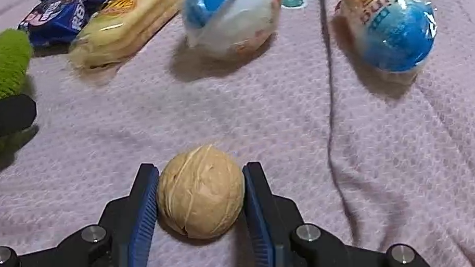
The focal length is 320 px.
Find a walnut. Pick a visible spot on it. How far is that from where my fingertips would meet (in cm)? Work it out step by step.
Where the fingertips would meet: at (205, 178), depth ≈ 12.9 cm
Walnut: at (199, 192), depth ≈ 10.1 cm
Forward = object depth − fingertip depth = 10.1 − 12.9 = -2.8 cm
Right of the fingertips ≈ -0.2 cm
Down from the fingertips ≈ -0.3 cm
Distance = √(forward² + right² + down²) = √((-2.8)² + (-0.2)² + (-0.3)²) = 2.8 cm
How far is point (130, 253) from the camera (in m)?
0.072
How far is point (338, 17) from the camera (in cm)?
17.8
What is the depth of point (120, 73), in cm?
18.5
